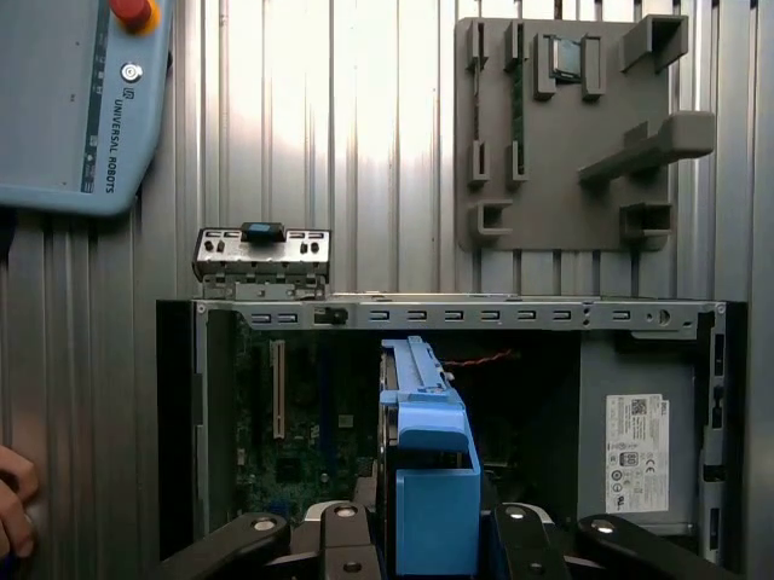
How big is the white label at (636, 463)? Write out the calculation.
Real size ≈ 7.6 cm
Edges: (636, 395), (636, 511)
Size in pixels = 511 − 395 = 116 px
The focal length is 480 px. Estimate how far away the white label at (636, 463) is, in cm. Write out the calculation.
Depth = focal length × real size ÷ size in pixels = 480 × 7.6 ÷ 116 = 31.4 cm
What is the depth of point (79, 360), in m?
0.436
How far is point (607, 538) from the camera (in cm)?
10.0
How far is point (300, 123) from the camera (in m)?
0.440
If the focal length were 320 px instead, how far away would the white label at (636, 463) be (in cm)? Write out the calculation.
Depth = focal length × real size ÷ size in pixels = 320 × 7.6 ÷ 116 = 21.0 cm
